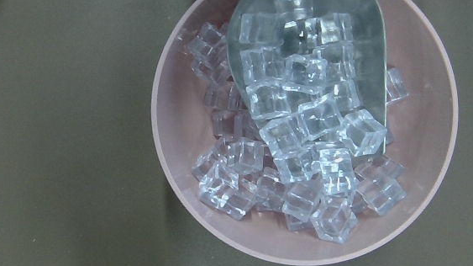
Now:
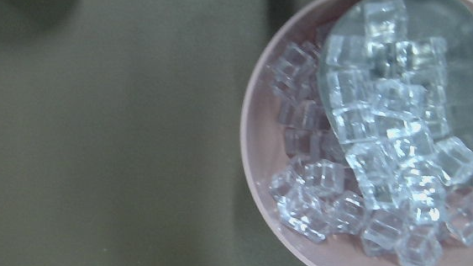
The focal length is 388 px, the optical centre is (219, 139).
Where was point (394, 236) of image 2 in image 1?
[309, 209]
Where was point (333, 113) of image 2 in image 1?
[247, 90]
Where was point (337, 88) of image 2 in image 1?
[250, 67]
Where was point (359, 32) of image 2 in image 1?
[269, 10]
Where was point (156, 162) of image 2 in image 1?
[86, 149]
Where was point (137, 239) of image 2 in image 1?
[67, 228]
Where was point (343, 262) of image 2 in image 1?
[264, 237]
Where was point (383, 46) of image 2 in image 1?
[294, 24]
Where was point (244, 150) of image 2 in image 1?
[157, 126]
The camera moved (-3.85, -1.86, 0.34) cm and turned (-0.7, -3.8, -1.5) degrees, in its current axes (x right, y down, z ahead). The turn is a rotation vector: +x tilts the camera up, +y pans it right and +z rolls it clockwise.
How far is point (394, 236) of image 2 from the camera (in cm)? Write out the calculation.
Match in image 1: (309, 209)
Lens distortion: small
With the camera's turn undone = (309, 209) rotated by (0.7, 3.8, 1.5) degrees = (335, 208)
Disparity in x = 335 - 394 = -59 px
Pixels from centre = 335 - 219 = 116 px
Depth = (focal length * move right - pixels from centre * move ahead) / disparity = (388 * (-3.85) - 116 * 0.34) / (-59) = (-1493.8 - 39.44) / (-59) = -1533.24 / (-59) = 26.0 cm
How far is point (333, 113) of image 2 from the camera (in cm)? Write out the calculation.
Match in image 1: (247, 90)
Lens distortion: small
With the camera's turn undone = (247, 90) rotated by (0.7, 3.8, 1.5) degrees = (274, 86)
Disparity in x = 274 - 333 = -59 px
Pixels from centre = 274 - 219 = 55 px
Depth = (focal length * move right - pixels from centre * move ahead) / disparity = (388 * (-3.85) - 55 * 0.34) / (-59) = (-1493.8 - 18.7) / (-59) = -1512.5 / (-59) = 25.6 cm
